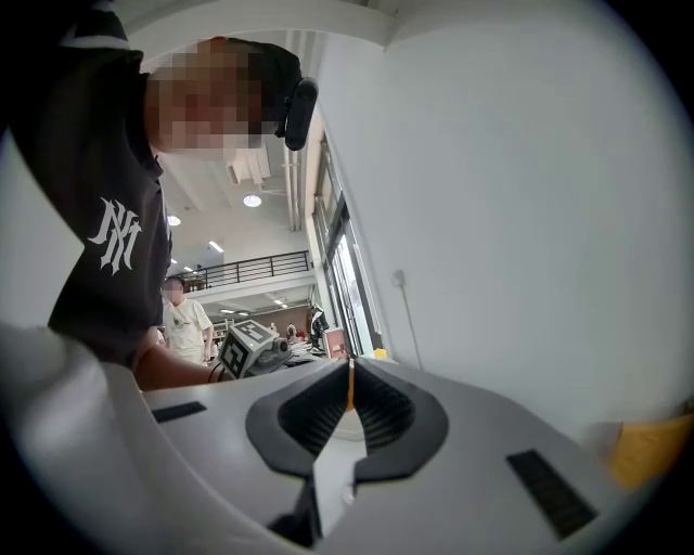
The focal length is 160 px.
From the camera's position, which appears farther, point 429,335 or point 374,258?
point 374,258

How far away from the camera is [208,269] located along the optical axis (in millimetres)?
5859

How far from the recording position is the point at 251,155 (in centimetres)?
347.9

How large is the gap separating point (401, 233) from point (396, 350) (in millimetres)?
841

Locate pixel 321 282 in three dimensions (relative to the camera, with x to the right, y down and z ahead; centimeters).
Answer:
(-94.6, 19.9, 545.9)

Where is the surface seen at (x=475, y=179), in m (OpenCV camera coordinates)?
(0.425, -0.329, 0.423)

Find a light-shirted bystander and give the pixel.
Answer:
(185,324)

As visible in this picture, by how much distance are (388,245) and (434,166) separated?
1.819 ft

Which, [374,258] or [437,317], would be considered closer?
[437,317]

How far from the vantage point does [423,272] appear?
2.560ft

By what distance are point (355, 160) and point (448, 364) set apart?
1616 millimetres

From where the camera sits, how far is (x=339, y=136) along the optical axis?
1448 mm

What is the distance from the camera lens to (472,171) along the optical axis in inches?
16.71

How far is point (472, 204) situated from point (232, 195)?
7641mm

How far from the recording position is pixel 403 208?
2.727 feet

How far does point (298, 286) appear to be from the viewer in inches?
260.06

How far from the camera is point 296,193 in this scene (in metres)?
5.006

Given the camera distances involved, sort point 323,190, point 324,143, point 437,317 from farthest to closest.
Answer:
point 323,190 → point 324,143 → point 437,317
